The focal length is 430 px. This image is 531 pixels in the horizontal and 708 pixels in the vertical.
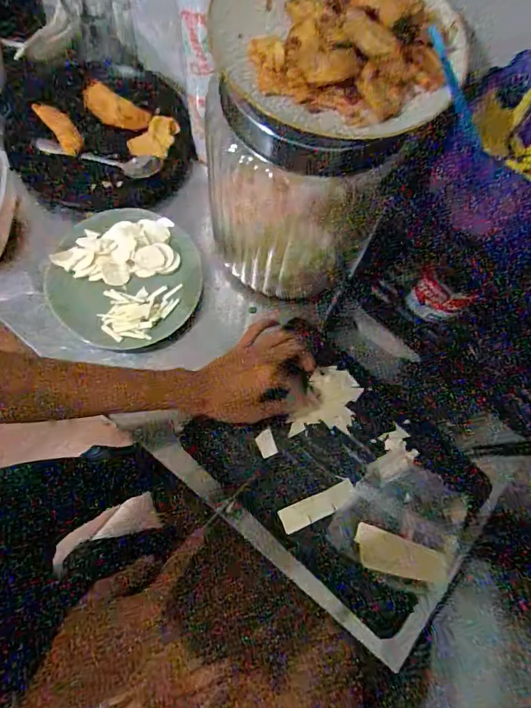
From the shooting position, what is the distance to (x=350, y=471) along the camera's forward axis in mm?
527

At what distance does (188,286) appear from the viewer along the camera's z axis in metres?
0.606

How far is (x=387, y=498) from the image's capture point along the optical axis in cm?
51.2

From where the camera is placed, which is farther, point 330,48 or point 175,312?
point 175,312

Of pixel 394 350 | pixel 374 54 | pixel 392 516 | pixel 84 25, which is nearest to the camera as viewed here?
pixel 374 54

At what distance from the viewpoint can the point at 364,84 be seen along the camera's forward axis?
1.111 feet

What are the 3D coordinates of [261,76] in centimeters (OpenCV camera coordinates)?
(-0.3, -22.2, 34.8)

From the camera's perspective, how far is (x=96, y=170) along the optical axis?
0.662m

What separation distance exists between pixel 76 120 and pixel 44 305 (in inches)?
12.13

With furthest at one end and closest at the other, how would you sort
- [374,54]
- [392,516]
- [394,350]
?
[394,350]
[392,516]
[374,54]

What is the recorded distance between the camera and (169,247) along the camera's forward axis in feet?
2.005

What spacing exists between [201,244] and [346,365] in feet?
0.868

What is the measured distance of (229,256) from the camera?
0.604 metres

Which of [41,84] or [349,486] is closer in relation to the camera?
[349,486]

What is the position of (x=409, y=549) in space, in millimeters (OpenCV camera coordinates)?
(165, 224, 497)

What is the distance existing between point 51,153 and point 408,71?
1.759 feet

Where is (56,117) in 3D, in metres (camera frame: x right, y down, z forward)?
(-0.322, -0.363, 0.667)

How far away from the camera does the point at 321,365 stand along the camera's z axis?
573 millimetres

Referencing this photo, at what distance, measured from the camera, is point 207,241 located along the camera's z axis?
0.615m

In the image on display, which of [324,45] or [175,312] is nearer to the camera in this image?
[324,45]

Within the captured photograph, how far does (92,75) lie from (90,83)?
18 millimetres

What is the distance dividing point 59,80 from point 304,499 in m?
0.727

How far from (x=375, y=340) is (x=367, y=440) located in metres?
0.129
